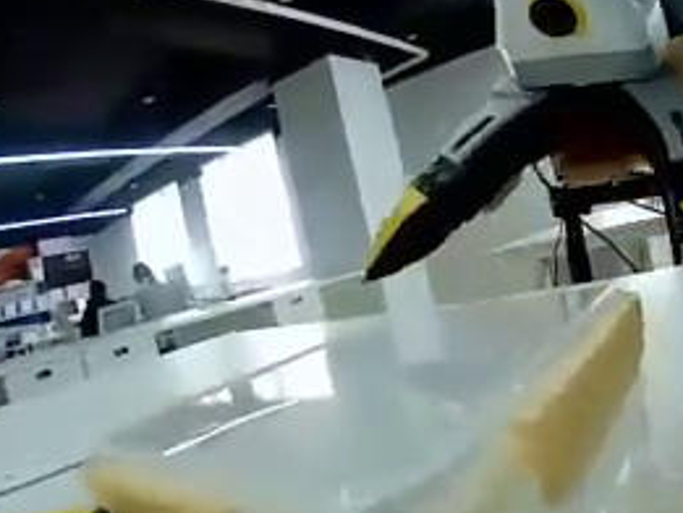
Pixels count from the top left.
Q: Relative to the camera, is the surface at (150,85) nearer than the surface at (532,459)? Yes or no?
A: No
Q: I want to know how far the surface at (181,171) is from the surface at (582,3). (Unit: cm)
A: About 641.8 cm apart.
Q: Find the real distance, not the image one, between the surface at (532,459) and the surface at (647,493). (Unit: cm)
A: 11.8 cm
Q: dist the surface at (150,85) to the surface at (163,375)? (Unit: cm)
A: Around 433.3 cm.
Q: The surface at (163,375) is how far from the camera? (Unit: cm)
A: I'd say 86.8 cm.
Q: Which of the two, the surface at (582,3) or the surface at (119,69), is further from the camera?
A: The surface at (119,69) is more distant.
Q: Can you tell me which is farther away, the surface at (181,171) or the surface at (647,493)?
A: The surface at (181,171) is more distant.
